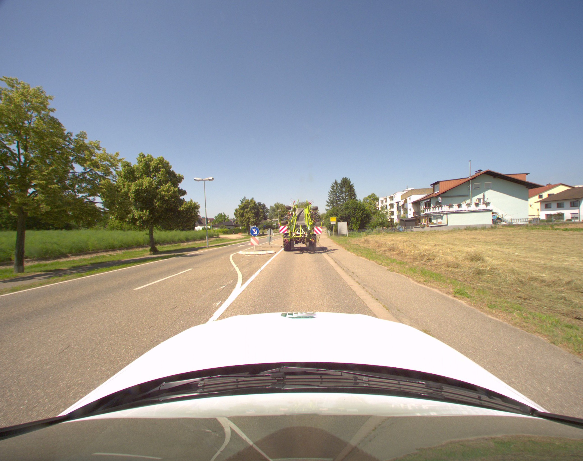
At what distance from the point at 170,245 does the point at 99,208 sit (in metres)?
19.4

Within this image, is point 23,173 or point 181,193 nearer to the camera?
point 23,173

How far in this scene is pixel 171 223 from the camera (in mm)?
19472

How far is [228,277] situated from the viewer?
7.18 meters

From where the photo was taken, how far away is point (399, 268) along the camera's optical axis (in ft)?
25.1

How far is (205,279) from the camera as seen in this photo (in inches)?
273

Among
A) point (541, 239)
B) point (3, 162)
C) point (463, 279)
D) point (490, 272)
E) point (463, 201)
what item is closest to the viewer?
point (463, 279)

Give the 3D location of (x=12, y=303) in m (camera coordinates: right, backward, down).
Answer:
(-6.36, -4.89, 1.65)

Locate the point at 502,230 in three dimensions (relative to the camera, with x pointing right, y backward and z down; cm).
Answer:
(2541, -2681, 16)

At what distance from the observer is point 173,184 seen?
20435 mm

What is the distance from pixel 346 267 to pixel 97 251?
24071mm

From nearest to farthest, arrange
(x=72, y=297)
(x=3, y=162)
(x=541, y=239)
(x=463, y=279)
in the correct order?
1. (x=72, y=297)
2. (x=463, y=279)
3. (x=3, y=162)
4. (x=541, y=239)

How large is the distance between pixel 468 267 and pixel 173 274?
1024cm

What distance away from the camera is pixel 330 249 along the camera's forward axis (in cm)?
1591

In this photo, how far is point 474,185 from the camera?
36670mm

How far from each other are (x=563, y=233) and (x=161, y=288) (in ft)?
107

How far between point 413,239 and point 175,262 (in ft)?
68.7

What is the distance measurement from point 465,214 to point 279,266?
3542 centimetres

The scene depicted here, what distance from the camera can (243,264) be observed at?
9.96 metres

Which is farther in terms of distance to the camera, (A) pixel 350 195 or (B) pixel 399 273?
(A) pixel 350 195

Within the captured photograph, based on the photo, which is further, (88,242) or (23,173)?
(88,242)

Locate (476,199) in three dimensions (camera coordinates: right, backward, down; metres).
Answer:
(30.45, -36.62, -5.00)

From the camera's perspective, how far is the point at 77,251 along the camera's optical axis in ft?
61.9
